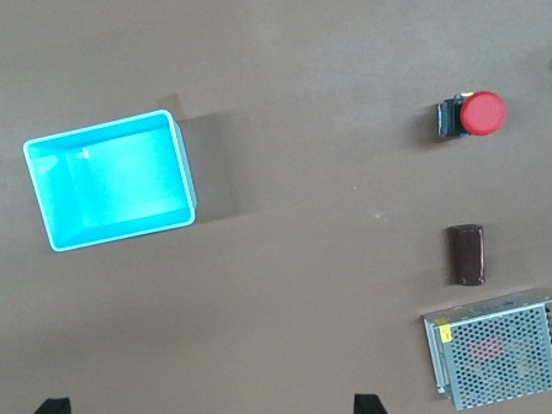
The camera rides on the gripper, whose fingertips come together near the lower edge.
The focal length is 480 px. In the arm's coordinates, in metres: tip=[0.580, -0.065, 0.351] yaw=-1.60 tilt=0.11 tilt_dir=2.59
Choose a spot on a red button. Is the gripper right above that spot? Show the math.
Red button: at (483, 111)
Going straight down, the gripper lands at: (254, 224)
Offset right in the picture ≈ 0.206 m
Offset up in the picture ≈ 0.112 m
Picture right, in the arm's axes = (cos(yaw), sin(yaw)) = (cos(-1.60), sin(-1.60)) = (-0.029, -1.000)
Picture up, in the arm's axes = (-sin(yaw), cos(yaw)) = (1.000, -0.029)
Move = offset right * picture right + offset up * picture up = 0.206 * (-0.029, -1.000) + 0.112 * (1.000, -0.029) = (0.106, -0.209) m
New position = tip + move = (0.580, -0.065) + (0.106, -0.209) = (0.686, -0.274) m
Length of the move = sqrt(0.106^2 + (-0.209)^2) = 0.234 m
Lined up (within 0.02 m)? 0.234 >= 0.02, so no
